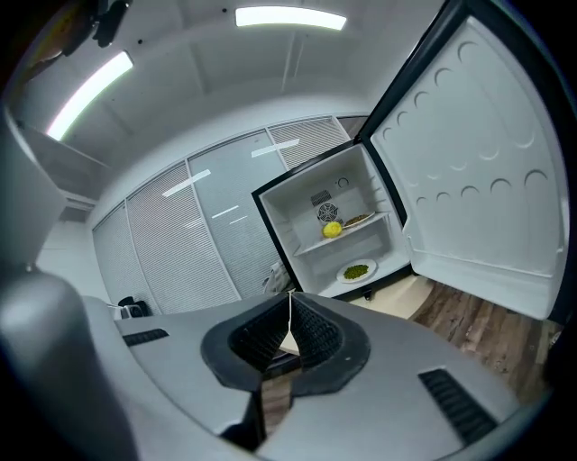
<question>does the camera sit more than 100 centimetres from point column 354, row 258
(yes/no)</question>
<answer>no</answer>
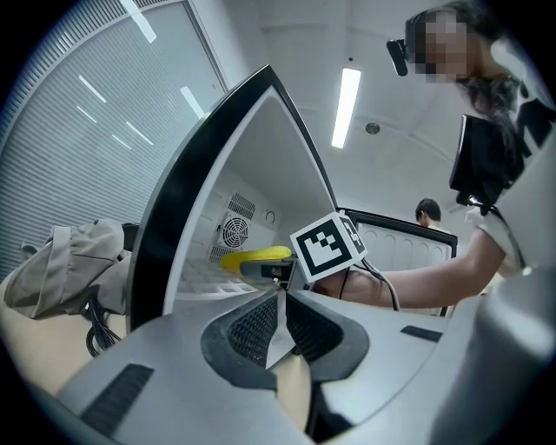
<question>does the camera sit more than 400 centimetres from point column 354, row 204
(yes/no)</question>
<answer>no</answer>
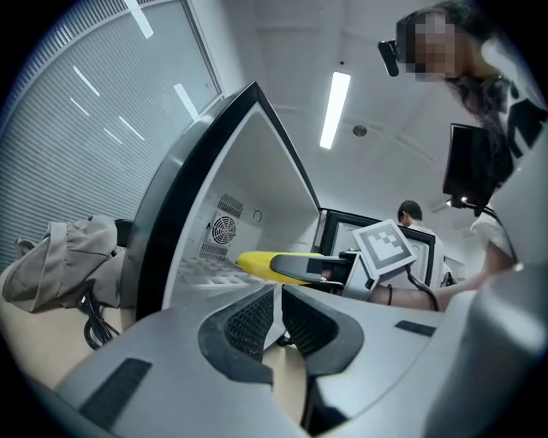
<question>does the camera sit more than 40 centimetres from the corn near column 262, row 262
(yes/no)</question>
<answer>no</answer>
